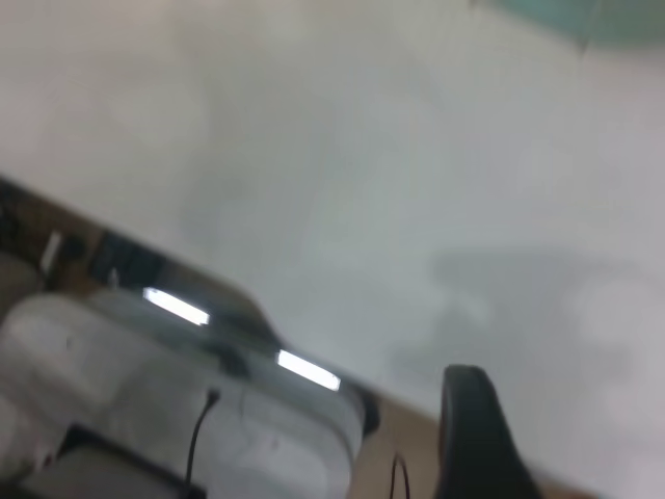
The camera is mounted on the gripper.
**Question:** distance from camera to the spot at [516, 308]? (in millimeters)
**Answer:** 449 mm.

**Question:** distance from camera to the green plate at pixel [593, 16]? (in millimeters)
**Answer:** 447 mm.

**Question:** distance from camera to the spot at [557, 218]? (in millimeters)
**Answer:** 447 mm.

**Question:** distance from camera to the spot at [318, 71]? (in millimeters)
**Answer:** 472 mm.

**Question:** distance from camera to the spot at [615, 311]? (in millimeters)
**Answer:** 440 mm.

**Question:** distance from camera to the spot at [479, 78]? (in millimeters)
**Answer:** 457 mm.

